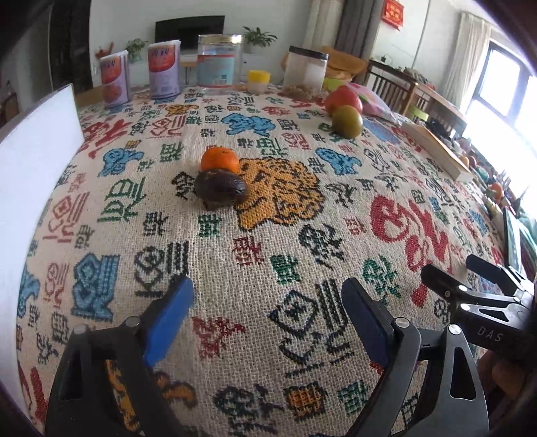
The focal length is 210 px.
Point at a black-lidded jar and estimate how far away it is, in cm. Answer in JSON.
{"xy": [305, 70], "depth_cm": 32.8}
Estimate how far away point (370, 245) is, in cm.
15.5
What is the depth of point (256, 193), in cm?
17.2
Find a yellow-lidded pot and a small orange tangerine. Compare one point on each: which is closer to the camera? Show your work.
Yellow-lidded pot: pixel (258, 81), depth ≈ 34.5 cm
Small orange tangerine: pixel (220, 159), depth ≈ 16.3 cm
Compare the depths: 16.3 < 34.5
Closer: small orange tangerine
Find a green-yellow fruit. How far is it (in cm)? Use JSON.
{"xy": [347, 121], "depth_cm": 25.8}
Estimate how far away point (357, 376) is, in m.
0.09
